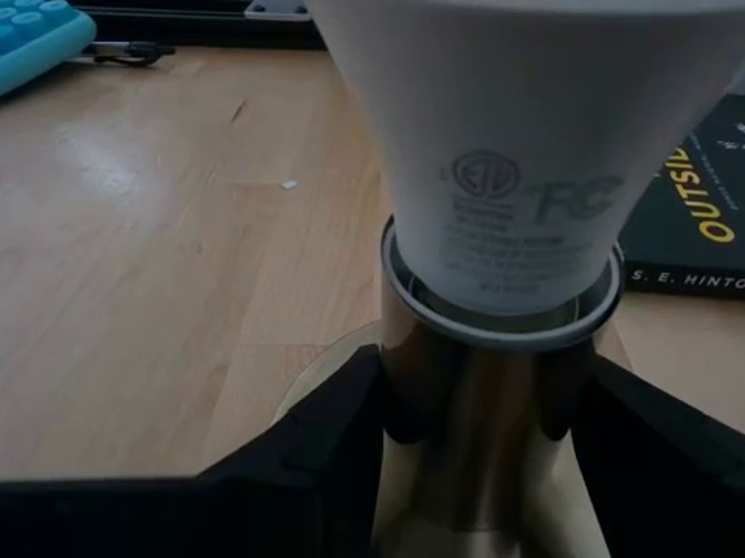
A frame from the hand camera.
Which of the socket at (481, 451) and the lightbulb at (528, 141) is closer to the fingertips of the robot arm? -> socket
